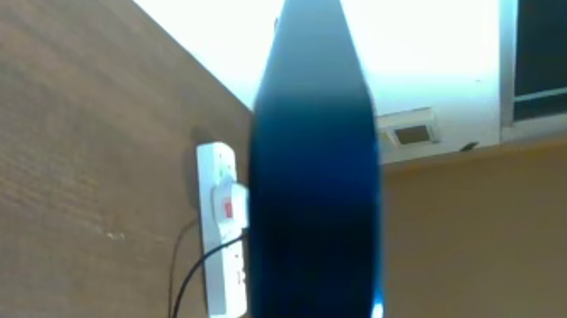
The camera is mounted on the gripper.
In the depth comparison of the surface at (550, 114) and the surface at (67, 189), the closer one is the surface at (67, 189).
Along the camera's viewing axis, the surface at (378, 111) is 851 millimeters out.
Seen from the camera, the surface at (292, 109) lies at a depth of 56 millimeters.
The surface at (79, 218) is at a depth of 449 millimeters.
